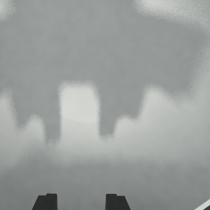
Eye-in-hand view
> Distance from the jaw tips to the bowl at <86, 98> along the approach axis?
about 47 mm
